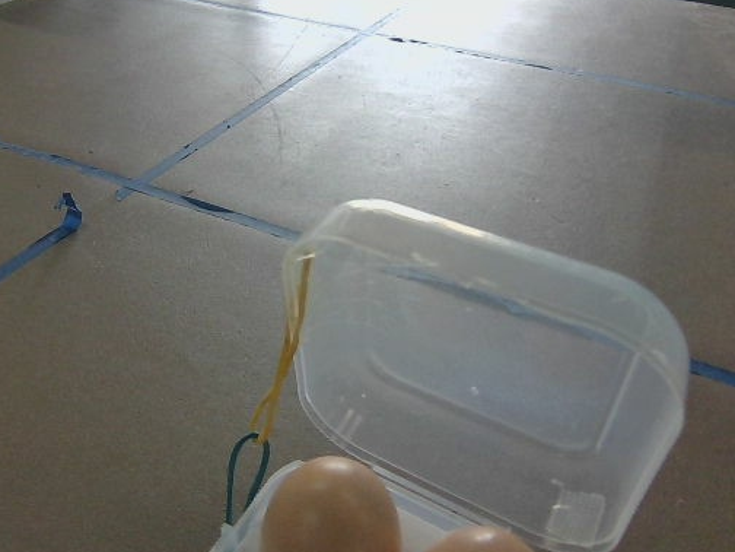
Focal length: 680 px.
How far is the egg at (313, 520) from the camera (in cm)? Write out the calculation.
Actual size ≈ 3.9 cm
Endpoints: (263, 520), (397, 520)
Size in pixels = 397 − 263 = 134 px
Depth = focal length × actual size ÷ size in pixels = 680 × 3.9 ÷ 134 = 19.8 cm
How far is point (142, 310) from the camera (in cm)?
35.0
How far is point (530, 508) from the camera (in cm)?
25.4
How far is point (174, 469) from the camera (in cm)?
27.0
